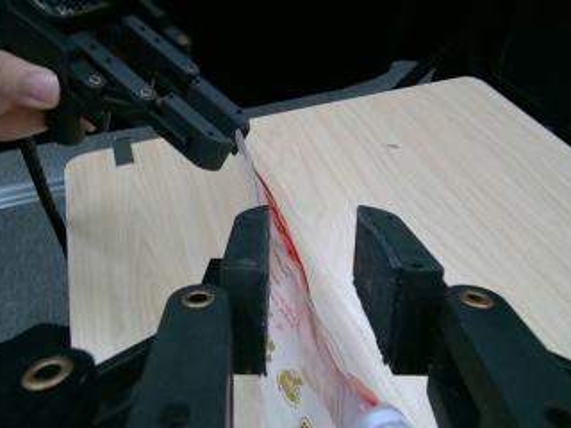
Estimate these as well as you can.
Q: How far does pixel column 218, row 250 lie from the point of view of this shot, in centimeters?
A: about 37 cm
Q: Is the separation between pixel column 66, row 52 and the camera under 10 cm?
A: no
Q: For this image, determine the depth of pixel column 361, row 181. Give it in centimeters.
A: about 44 cm
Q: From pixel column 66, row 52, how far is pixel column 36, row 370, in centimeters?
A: about 16 cm
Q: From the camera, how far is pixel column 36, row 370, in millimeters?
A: about 54 mm
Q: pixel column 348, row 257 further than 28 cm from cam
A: yes
